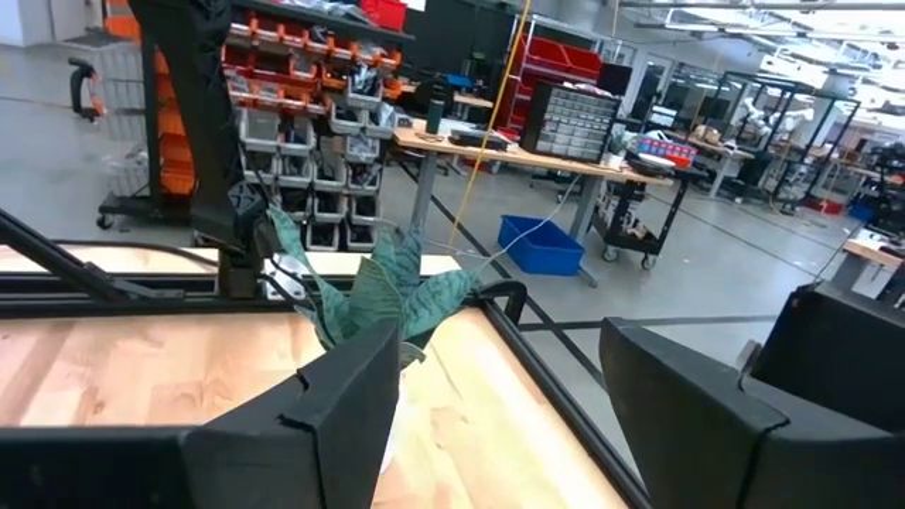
To grasp the plant located at <390, 294>, the jaws have to slide left.
The approach depth from the fingertips to the plant located at <390, 294> is about 208mm.
